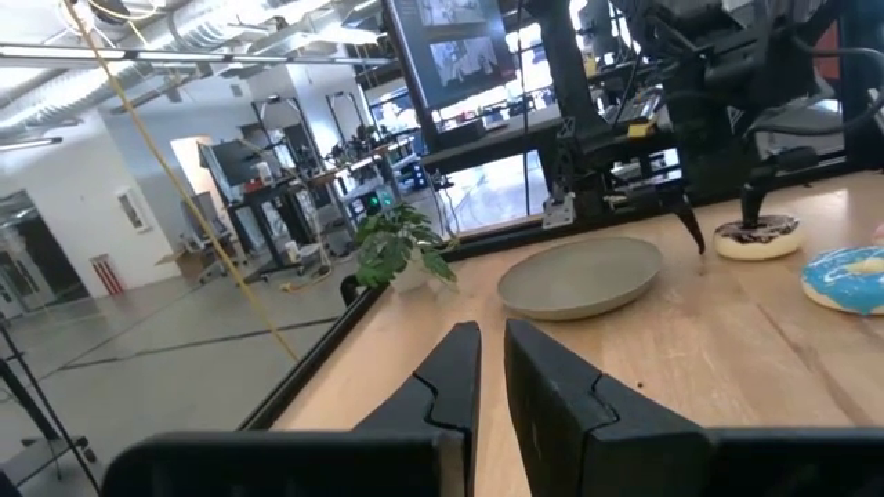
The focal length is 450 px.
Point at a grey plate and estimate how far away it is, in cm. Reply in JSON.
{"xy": [584, 276], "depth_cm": 56.6}
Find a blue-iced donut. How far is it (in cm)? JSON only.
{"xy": [843, 280], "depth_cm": 35.8}
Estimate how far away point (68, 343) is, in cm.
401.1
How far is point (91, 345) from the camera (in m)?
3.78
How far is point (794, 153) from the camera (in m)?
0.44
